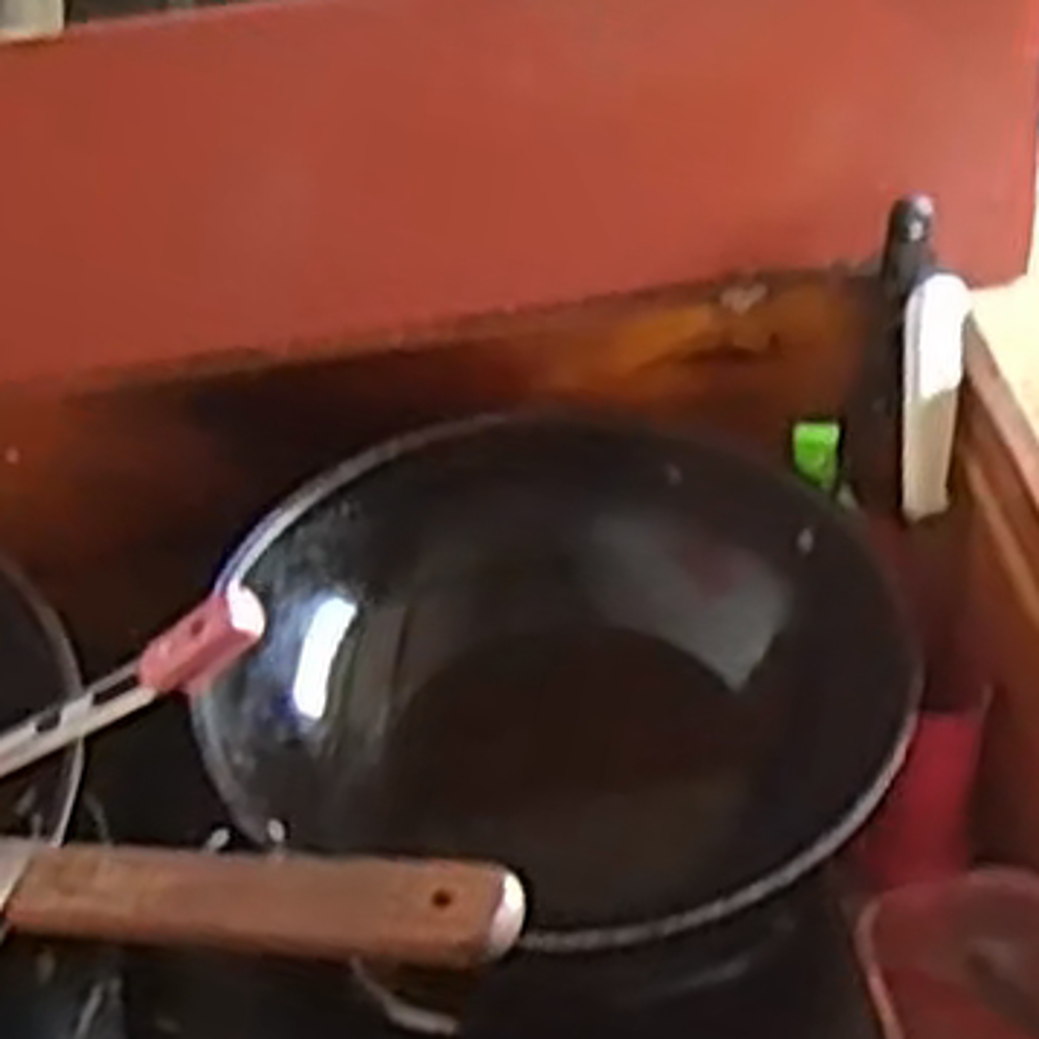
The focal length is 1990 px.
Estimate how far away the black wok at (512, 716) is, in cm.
94.1
